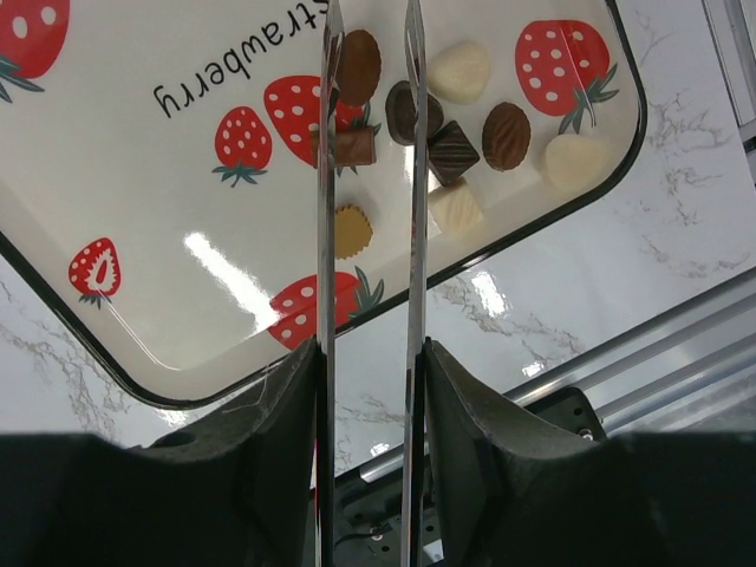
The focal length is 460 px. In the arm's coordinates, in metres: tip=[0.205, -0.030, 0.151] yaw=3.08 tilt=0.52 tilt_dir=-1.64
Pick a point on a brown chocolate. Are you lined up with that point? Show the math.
Brown chocolate: pixel (358, 73)
Where the gripper would land: (369, 249)
Offset right in the picture ≈ -0.006 m
Offset up in the picture ≈ 0.093 m
Picture right, in the arm's axes = (cos(yaw), sin(yaw)) = (cos(3.08), sin(3.08)) = (-0.998, 0.062)
Picture up, in the arm's axes = (-sin(yaw), cos(yaw)) = (-0.062, -0.998)
Move = offset right × picture right + offset up × picture up = -0.006 × (-0.998, 0.062) + 0.093 × (-0.062, -0.998) = (0.000, -0.093) m
Goal = tip + move = (0.205, -0.030) + (0.000, -0.093) = (0.205, -0.123) m
Distance to move = √(0.000² + (-0.093)²) = 0.093 m
Lined up (within 0.02 m)? 0.093 ≥ 0.02, so no
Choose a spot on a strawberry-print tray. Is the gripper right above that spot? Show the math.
Strawberry-print tray: pixel (158, 186)
Where the gripper would land: (369, 249)
Offset right in the picture ≈ -0.122 m
Offset up in the picture ≈ 0.036 m
Picture right, in the arm's axes = (cos(yaw), sin(yaw)) = (cos(3.08), sin(3.08)) = (-0.998, 0.062)
Picture up, in the arm's axes = (-sin(yaw), cos(yaw)) = (-0.062, -0.998)
Move = offset right × picture right + offset up × picture up = -0.122 × (-0.998, 0.062) + 0.036 × (-0.062, -0.998) = (0.120, -0.043) m
Goal = tip + move = (0.205, -0.030) + (0.120, -0.043) = (0.325, -0.073) m
Distance to move = √(0.120² + (-0.043)²) = 0.127 m
Lined up (within 0.02 m)? 0.127 ≥ 0.02, so no
